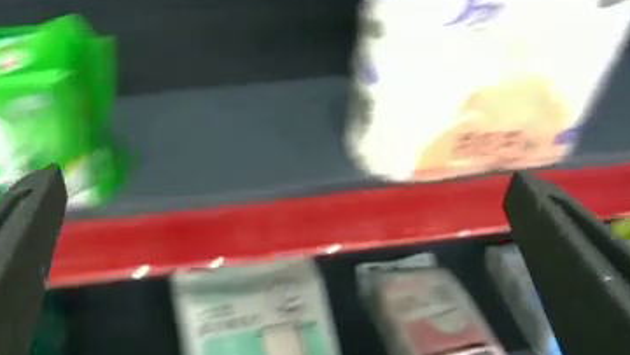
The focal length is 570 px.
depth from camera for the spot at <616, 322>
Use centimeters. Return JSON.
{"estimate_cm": 9.6}
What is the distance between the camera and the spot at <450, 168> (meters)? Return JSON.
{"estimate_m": 0.379}
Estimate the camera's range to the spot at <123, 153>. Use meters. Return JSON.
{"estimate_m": 0.366}
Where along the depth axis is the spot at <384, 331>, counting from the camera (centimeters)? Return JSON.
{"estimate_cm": 76.4}
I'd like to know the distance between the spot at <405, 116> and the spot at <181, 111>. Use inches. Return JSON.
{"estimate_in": 6.8}
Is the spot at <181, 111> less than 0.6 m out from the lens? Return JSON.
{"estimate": true}
